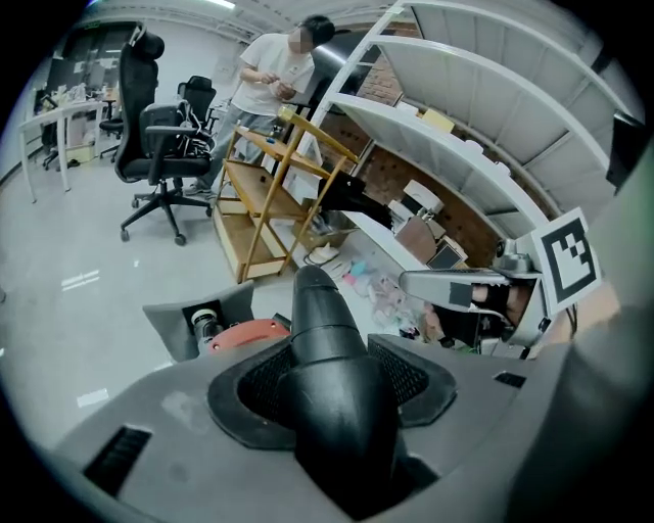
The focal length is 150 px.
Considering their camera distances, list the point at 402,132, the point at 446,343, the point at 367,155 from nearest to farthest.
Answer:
the point at 402,132 < the point at 446,343 < the point at 367,155

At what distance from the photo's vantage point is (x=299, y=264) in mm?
892

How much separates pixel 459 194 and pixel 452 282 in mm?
1036

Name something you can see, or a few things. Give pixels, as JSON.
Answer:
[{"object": "tube", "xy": [325, 328]}]

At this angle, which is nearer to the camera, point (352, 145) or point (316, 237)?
point (316, 237)

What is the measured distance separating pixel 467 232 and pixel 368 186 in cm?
82.6

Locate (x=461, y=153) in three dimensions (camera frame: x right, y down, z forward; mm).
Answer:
(405, -339, 340)

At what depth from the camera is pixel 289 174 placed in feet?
2.614

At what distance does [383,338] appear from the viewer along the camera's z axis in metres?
0.104

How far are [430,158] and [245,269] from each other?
1064mm

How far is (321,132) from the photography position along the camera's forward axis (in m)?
0.389

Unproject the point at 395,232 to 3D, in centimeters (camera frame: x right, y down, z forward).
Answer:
(26.9, -12.4, 61.9)

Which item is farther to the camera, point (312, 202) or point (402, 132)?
point (312, 202)

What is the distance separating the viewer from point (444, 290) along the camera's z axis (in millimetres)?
127

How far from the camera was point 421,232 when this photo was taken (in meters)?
0.505

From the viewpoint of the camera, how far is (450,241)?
811mm

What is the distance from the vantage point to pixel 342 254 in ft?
3.458

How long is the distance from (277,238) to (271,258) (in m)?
0.197
